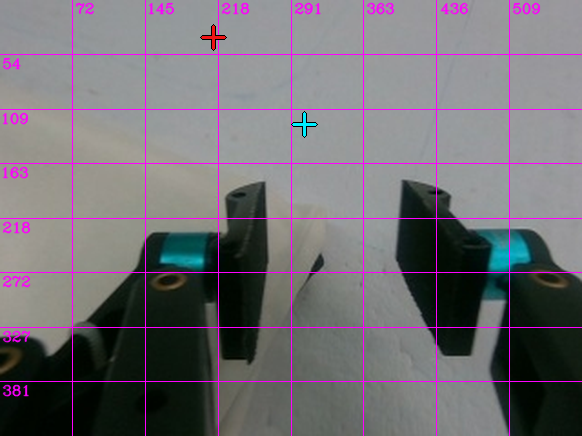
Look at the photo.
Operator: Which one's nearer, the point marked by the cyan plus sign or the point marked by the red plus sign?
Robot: The point marked by the cyan plus sign
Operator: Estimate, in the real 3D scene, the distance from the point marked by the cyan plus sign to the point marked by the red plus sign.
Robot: ~8.4 centimeters
